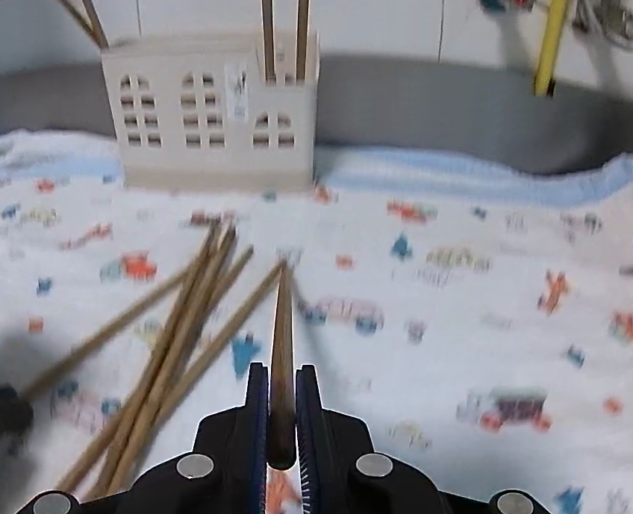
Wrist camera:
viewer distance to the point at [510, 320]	0.30 m
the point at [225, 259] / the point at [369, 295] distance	0.11 m
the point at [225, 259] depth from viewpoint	0.34 m
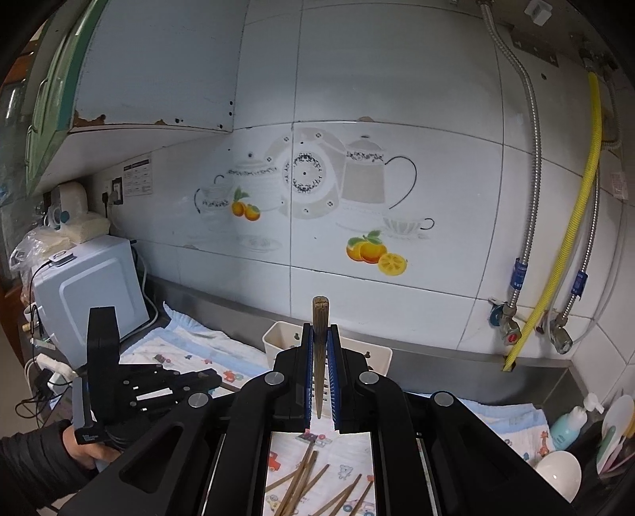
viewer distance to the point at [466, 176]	0.29 m
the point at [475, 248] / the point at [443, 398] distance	0.34 m
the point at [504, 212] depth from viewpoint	0.28 m
